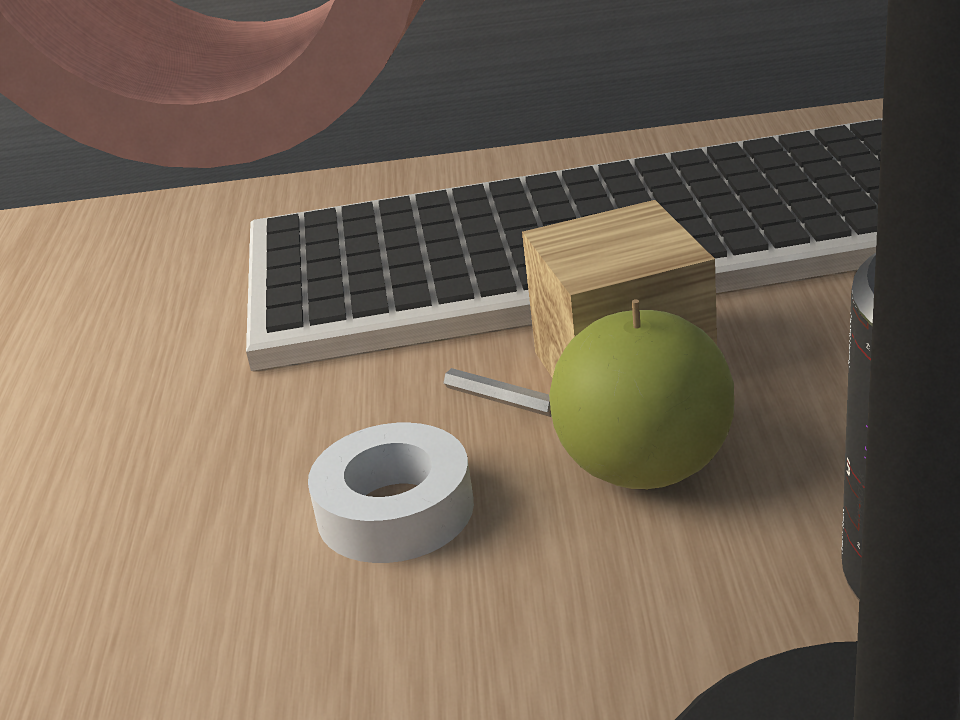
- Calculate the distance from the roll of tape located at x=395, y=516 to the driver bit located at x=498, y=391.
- approx. 9.8 cm
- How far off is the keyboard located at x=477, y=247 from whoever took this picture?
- approx. 62.5 cm
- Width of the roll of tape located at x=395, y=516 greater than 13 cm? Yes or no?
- no
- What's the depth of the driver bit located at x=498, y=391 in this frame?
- approx. 54.1 cm
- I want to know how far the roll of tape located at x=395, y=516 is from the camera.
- approx. 45.9 cm
